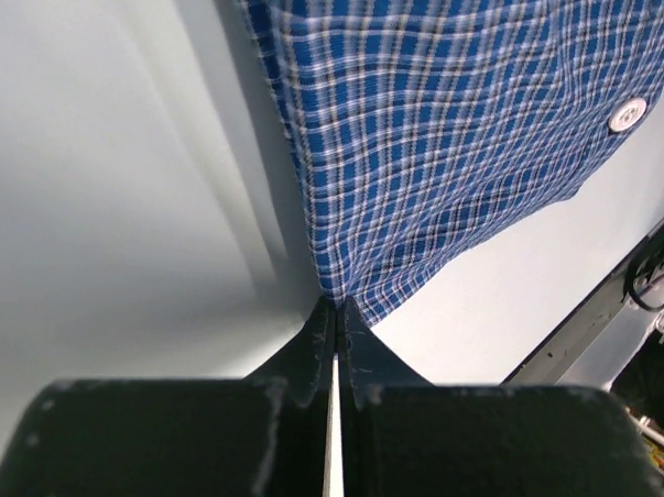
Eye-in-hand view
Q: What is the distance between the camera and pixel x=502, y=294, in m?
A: 0.265 m
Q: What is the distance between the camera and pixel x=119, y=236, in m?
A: 0.097 m
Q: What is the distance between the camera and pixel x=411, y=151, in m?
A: 0.119 m
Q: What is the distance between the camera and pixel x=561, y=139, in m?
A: 0.172 m
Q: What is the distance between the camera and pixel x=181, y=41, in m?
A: 0.087 m
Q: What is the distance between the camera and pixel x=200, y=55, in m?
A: 0.090 m
